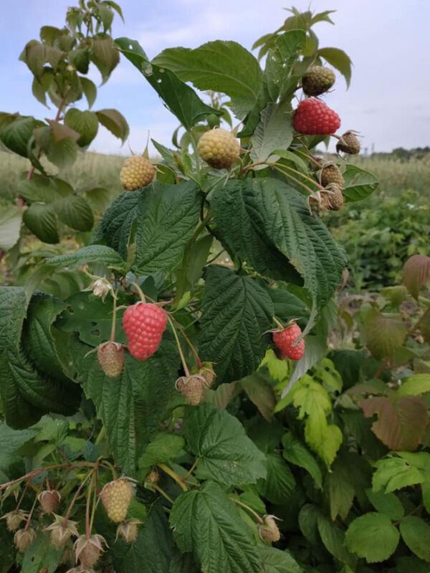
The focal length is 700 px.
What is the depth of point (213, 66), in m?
0.317
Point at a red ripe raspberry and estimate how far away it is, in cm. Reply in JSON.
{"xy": [143, 329], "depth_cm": 28.9}
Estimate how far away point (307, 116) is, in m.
0.308
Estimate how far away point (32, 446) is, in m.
0.417
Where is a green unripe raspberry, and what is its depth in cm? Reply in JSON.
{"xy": [218, 148], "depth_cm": 28.4}
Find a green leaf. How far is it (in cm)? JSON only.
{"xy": [129, 397], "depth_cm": 31.2}
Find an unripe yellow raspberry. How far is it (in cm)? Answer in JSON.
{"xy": [117, 498], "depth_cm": 33.7}
